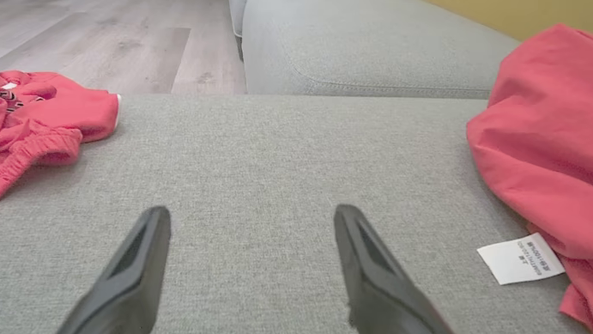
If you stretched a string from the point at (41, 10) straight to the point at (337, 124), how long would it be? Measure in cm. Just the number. 266.8
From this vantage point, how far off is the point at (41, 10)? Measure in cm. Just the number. 235.7
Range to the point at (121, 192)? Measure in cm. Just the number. 25.0
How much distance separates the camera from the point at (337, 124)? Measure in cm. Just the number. 37.1
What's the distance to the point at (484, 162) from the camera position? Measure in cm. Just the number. 28.3
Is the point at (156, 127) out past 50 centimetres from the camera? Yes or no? no
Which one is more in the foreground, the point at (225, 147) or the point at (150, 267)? point at (150, 267)
